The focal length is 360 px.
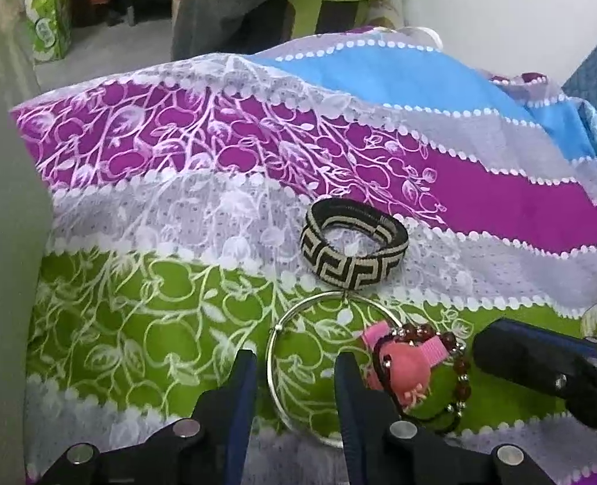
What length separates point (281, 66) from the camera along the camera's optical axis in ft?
0.82

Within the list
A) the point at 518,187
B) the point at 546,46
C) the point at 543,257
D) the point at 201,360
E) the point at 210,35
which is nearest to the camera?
the point at 201,360

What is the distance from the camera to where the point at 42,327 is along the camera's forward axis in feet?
0.38

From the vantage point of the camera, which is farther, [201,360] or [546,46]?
[546,46]

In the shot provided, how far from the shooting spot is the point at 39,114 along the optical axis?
0.496ft

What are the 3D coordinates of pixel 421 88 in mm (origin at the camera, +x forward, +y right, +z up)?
(260, 99, 126)

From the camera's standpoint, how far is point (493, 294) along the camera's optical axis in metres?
0.17

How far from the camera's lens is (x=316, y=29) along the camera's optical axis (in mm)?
548

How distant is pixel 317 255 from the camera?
0.15 meters

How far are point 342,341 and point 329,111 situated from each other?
136mm

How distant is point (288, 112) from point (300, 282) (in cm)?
10.8

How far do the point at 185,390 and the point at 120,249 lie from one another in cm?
6.4

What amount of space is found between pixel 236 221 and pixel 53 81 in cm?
119.7

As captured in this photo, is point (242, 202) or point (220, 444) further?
point (242, 202)

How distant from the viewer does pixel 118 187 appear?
0.16 metres

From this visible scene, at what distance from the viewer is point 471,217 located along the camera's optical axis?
206 mm

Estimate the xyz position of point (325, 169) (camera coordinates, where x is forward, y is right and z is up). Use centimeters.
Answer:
(19.6, 1.5, 4.0)

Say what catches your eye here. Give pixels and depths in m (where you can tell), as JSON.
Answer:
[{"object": "black-and-cream patterned bangle", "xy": [353, 246]}, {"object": "thin silver hoop", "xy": [273, 343]}, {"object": "dark red beaded bracelet", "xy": [450, 343]}, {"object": "pink hair clip", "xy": [401, 369], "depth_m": 0.128}, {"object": "green carton", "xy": [46, 14], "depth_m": 0.799}]
